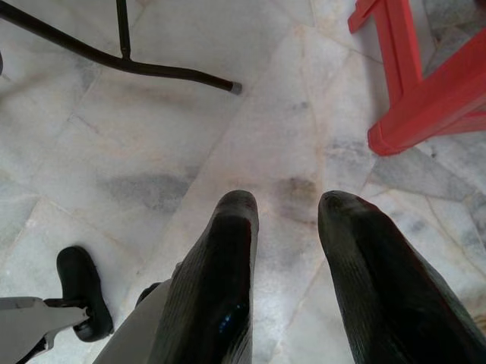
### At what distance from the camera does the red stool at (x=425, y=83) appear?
496 mm

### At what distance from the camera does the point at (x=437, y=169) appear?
678 mm

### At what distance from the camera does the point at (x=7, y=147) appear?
696 mm

